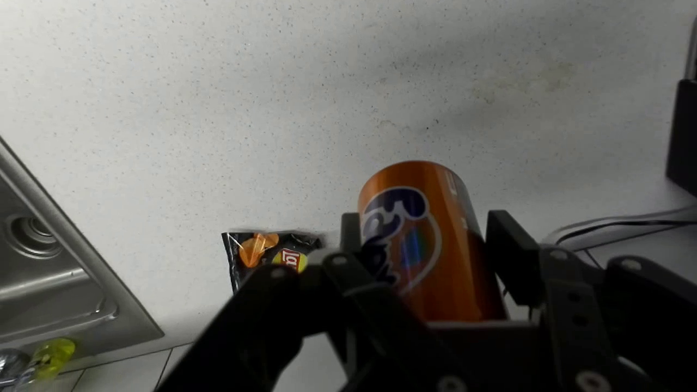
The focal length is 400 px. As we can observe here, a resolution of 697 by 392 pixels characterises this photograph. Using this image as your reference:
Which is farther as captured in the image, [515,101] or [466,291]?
[515,101]

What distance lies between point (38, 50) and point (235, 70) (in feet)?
0.800

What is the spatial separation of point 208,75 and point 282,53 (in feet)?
0.340

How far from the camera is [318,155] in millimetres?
589

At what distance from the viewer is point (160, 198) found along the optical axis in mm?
623

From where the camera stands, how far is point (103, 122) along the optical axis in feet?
1.821

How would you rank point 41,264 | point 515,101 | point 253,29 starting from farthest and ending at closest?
1. point 41,264
2. point 515,101
3. point 253,29

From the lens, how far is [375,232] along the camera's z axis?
0.510 ft

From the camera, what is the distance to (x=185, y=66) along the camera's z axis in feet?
1.688

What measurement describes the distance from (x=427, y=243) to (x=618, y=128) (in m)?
0.568

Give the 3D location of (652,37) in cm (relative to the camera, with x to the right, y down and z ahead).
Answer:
(38.3, -20.2, 50.7)

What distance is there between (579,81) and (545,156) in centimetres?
11.3

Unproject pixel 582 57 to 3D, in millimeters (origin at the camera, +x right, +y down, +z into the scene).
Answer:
(301, -181, 519)

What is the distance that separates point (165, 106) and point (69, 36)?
0.132 m

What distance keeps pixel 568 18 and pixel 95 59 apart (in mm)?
595

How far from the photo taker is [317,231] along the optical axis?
2.180 ft

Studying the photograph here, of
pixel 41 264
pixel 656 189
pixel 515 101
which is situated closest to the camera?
pixel 515 101

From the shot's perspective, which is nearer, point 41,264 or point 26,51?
point 26,51

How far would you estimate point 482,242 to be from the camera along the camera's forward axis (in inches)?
6.45

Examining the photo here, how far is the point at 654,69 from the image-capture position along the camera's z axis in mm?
529

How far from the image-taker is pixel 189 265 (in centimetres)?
69.6

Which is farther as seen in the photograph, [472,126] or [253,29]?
[472,126]

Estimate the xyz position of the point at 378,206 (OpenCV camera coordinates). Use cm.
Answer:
(1.1, 0.4, 16.6)
